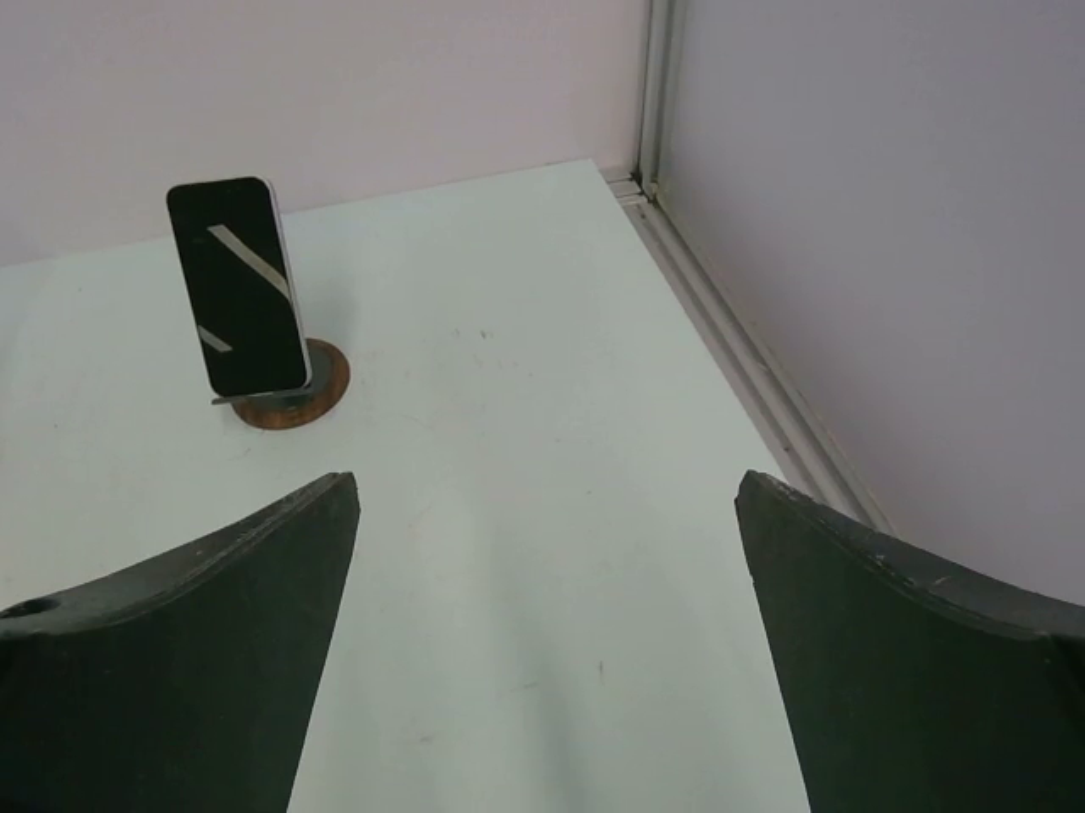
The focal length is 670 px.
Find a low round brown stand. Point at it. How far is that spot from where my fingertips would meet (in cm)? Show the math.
Where the fingertips would meet: pixel (544, 486), depth ≈ 14.9 cm
Low round brown stand: pixel (292, 400), depth ≈ 49.8 cm
Ahead = object depth - fingertip depth = 49.8 - 14.9 = 34.9 cm
Right of the fingertips ≈ -19.3 cm
Down from the fingertips ≈ -2.5 cm
Total distance = √(ahead² + right² + down²) = √(34.9² + (-19.3)² + (-2.5)²) = 40.0 cm
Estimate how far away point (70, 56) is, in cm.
52.6
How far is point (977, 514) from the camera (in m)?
0.40
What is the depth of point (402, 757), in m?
0.35
